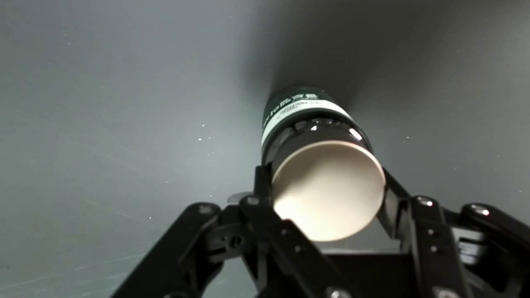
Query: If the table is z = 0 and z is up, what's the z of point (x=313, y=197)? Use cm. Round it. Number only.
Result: 11
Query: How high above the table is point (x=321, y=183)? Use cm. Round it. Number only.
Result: 11
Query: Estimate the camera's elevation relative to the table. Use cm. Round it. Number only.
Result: 24
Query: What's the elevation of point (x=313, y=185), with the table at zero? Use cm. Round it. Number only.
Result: 11
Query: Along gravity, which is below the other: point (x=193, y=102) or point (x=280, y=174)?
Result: point (x=193, y=102)
